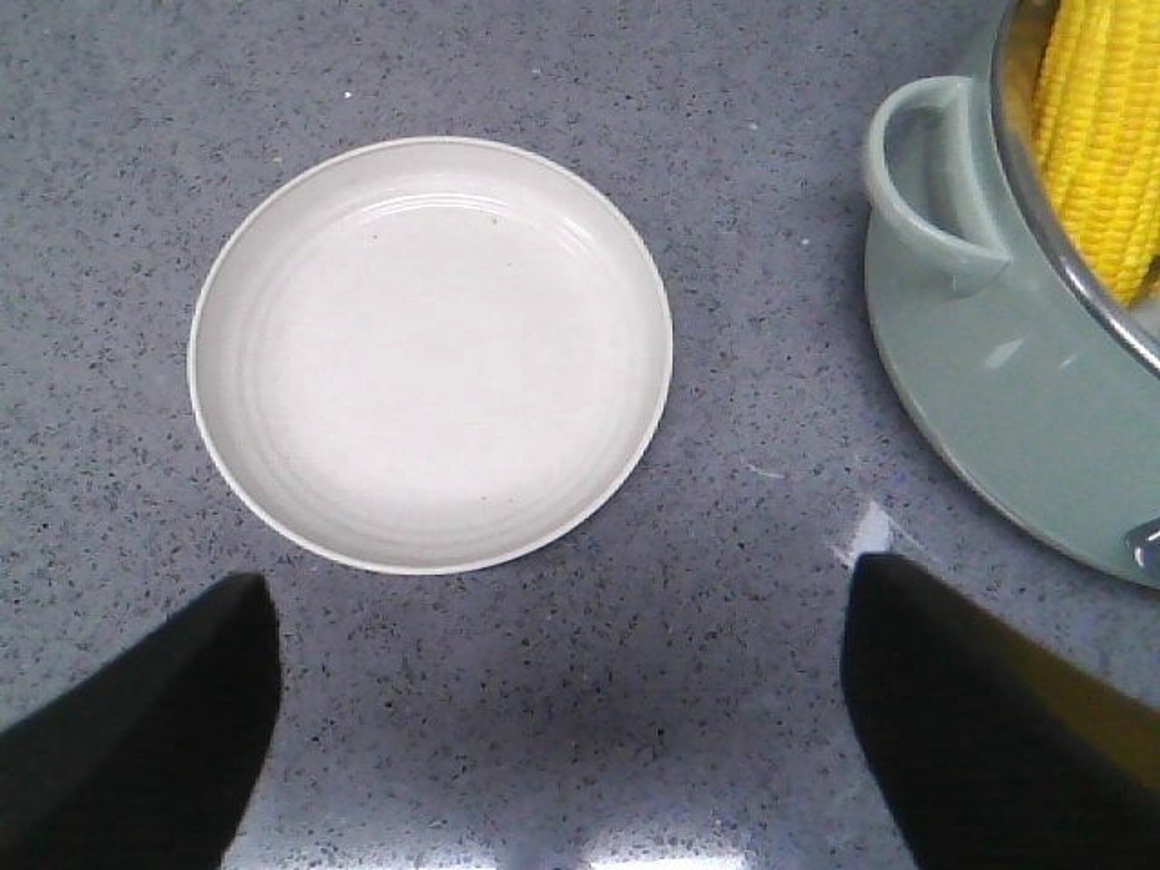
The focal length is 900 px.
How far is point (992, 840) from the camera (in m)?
0.087
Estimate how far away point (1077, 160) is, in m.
0.299
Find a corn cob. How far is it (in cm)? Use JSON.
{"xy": [1097, 91], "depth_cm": 28.9}
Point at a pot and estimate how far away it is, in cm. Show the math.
Pixel: (1017, 363)
Opposite edges: (938, 76), (1082, 560)
Size in pixels = sqrt((1082 - 938)**2 + (560 - 76)**2) = 505 px
True size ~ 17.8 cm
Depth = focal length * true size / size in pixels = 900 * 17.8 / 505 = 31.7 cm
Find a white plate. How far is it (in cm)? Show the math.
Pixel: (432, 336)
Opposite edges: (189, 355), (671, 355)
Size in pixels = 671 - 189 = 482 px
True size ~ 19.2 cm
Depth = focal length * true size / size in pixels = 900 * 19.2 / 482 = 35.9 cm
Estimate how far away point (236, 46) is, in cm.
45.1
